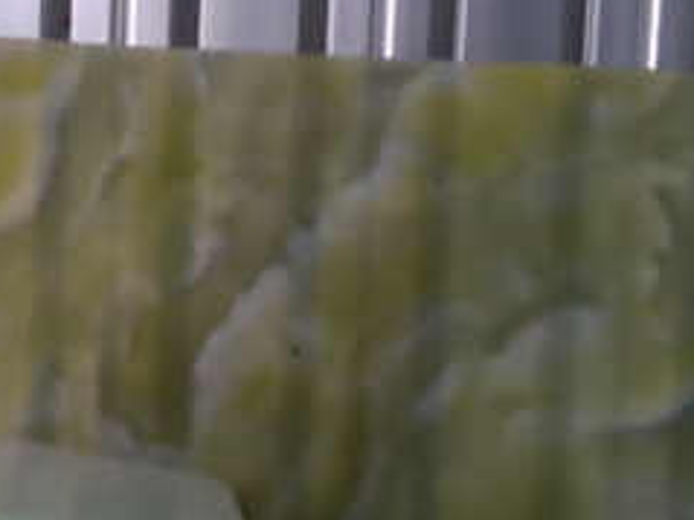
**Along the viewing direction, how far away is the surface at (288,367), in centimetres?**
The camera is 40.8 centimetres from the surface at (288,367).

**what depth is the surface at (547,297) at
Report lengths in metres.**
It's roughly 0.416 metres from the lens.

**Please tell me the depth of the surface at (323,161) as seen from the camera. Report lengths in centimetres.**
Somewhere near 40.8 centimetres.

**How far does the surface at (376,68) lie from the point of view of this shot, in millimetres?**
Its depth is about 409 millimetres.

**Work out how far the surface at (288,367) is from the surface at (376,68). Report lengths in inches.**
That's roughly 3.8 inches.

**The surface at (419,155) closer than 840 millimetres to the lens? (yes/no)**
Yes.

